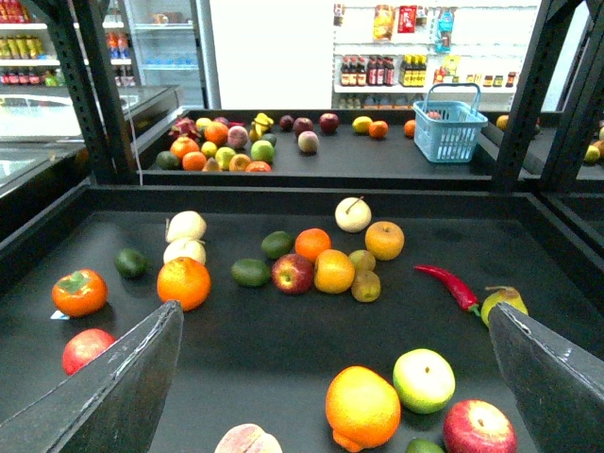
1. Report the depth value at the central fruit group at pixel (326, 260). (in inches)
28.7
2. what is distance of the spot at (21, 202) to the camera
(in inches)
35.2
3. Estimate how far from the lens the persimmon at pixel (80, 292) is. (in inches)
26.0
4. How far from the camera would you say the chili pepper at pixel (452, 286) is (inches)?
28.9
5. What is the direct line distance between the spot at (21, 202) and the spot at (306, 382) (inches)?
31.9
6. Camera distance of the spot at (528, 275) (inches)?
31.1
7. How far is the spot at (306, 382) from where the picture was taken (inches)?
22.5
